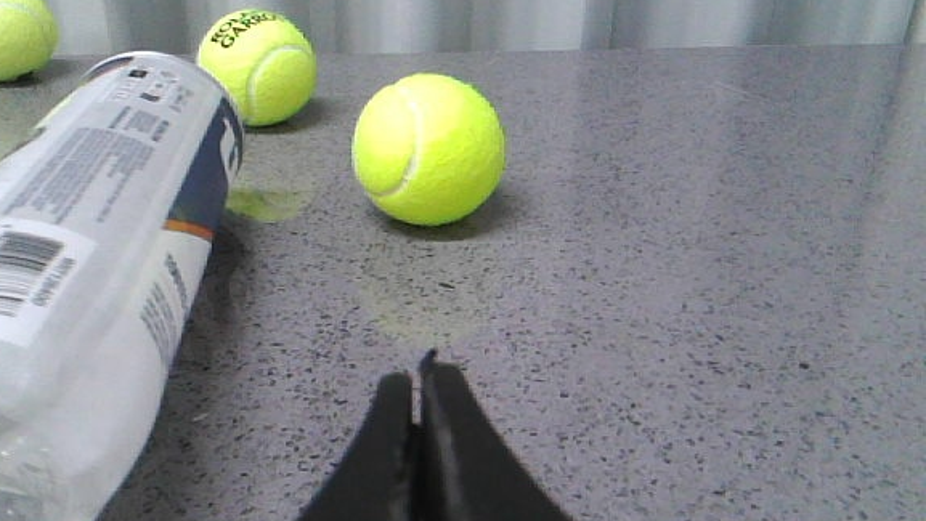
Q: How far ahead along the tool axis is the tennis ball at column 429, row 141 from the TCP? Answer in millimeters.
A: 209mm more.
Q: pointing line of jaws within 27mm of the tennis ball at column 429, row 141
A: Yes.
